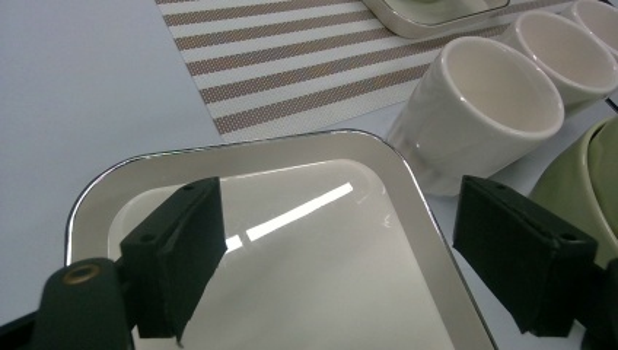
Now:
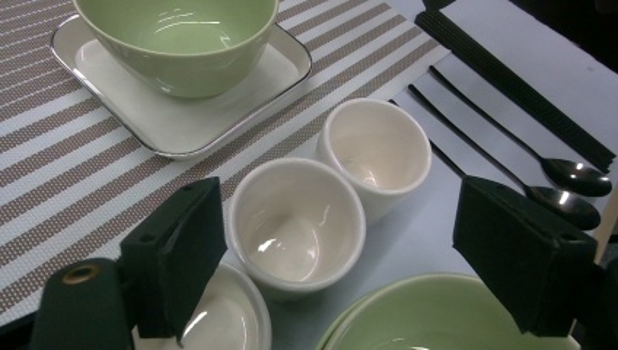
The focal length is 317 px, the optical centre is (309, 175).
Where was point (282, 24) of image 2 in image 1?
out of view
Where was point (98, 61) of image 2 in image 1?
out of view
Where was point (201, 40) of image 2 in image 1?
out of view
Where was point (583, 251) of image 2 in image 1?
on the gripper
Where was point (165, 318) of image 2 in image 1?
on the gripper
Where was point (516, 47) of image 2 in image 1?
out of view
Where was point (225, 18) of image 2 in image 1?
out of view
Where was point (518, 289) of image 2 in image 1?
on the gripper
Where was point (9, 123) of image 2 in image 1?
out of view
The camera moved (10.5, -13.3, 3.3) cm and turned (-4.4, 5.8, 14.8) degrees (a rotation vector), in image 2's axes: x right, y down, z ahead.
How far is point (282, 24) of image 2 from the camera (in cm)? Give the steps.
In image 1: out of view, so can't triangulate
Depth by eye ≈ 30.3 cm
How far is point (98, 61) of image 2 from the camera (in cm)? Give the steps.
In image 1: out of view, so can't triangulate
Depth by eye ≈ 24.0 cm
